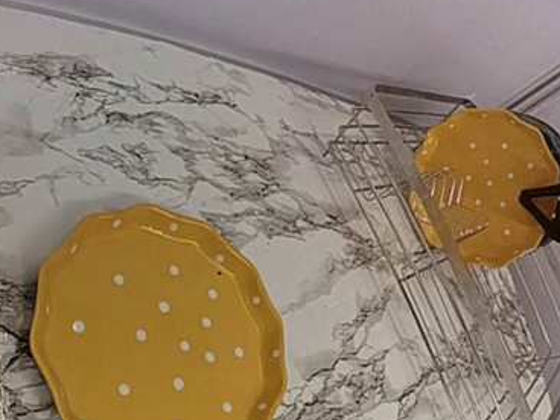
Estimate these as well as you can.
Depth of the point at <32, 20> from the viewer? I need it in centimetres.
Roughly 41.5 cm.
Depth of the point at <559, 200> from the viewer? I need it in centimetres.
Roughly 51.7 cm.
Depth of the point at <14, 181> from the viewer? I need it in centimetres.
Roughly 33.5 cm.
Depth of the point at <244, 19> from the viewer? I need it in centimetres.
Roughly 55.3 cm.
